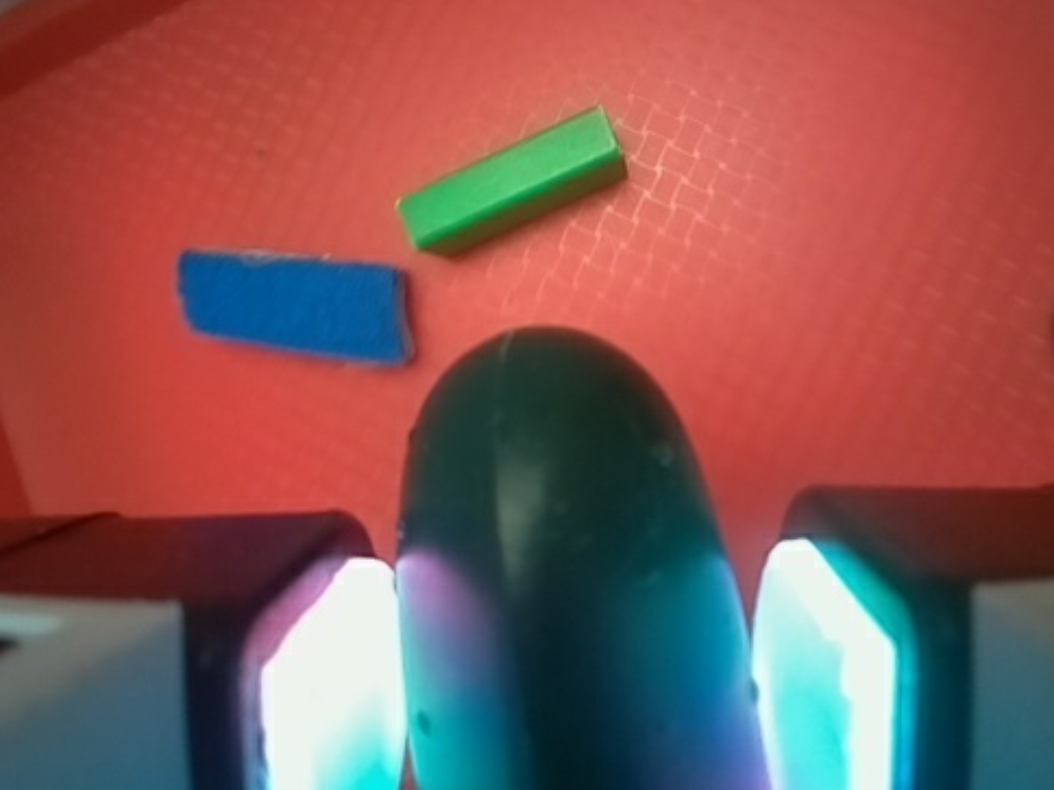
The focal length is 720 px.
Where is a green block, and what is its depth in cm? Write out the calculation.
Pixel: (512, 177)
Endpoints: (408, 234), (617, 139)
Span in the image = √((617 − 408)² + (234 − 139)²) = 230 px
Actual span ≈ 6.2 cm
Depth = focal length × actual span / span in the image = 720 × 6.2 / 230 = 19.4 cm
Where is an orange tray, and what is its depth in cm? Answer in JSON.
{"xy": [937, 48], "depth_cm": 20.4}
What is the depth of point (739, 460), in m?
0.211
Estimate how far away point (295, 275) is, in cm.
21.3
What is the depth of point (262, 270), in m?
0.215
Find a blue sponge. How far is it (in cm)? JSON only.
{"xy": [297, 307], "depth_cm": 21.4}
